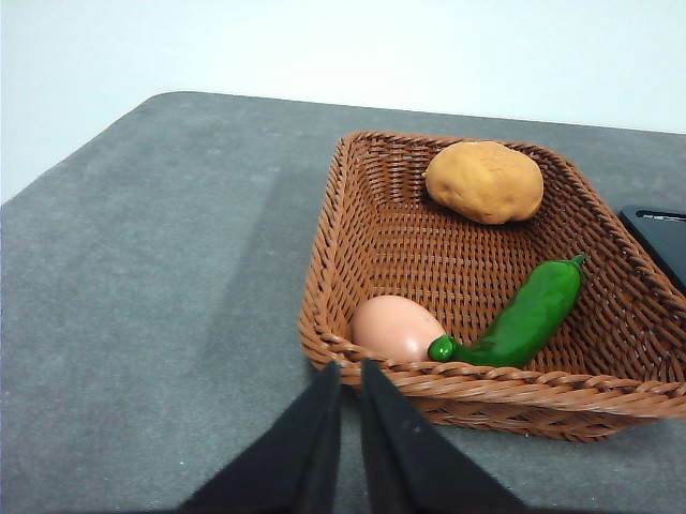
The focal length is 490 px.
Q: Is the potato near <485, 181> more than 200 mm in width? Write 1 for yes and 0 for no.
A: 0
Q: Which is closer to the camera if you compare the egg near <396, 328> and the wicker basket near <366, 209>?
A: egg
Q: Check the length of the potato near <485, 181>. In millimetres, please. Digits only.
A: 92
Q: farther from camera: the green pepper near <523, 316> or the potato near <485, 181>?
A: potato
